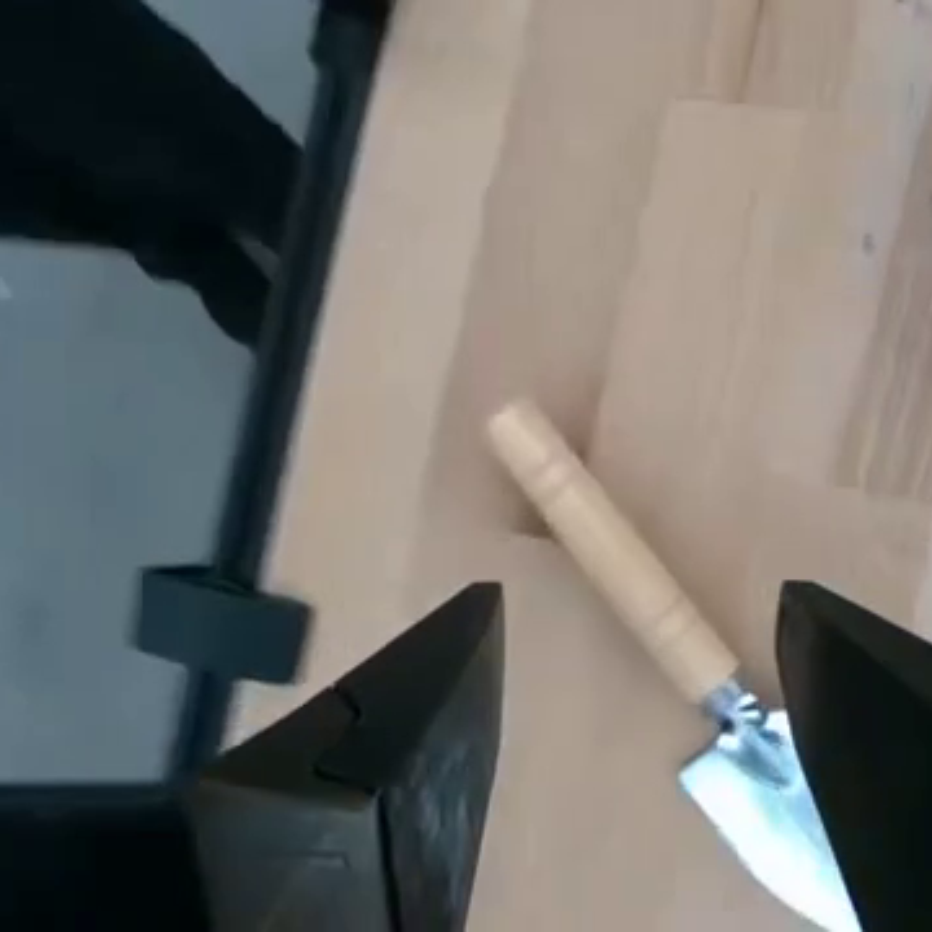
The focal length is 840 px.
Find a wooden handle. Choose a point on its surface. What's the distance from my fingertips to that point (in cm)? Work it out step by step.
Where the fingertips would meet: at (636, 612), depth: about 10.9 cm
Wooden handle: at (640, 591), depth: about 22.2 cm
Forward = object depth - fingertip depth = 22.2 - 10.9 = 11.3 cm
Right of the fingertips: about 1.2 cm
Down from the fingertips: about 1.4 cm
Total distance = sqrt(forward^2 + right^2 + down^2) = sqrt(11.3^2 + 1.2^2 + 1.4^2) = 11.4 cm
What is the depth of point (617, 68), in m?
0.24
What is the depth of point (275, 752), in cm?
6.2
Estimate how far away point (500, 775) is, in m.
0.25
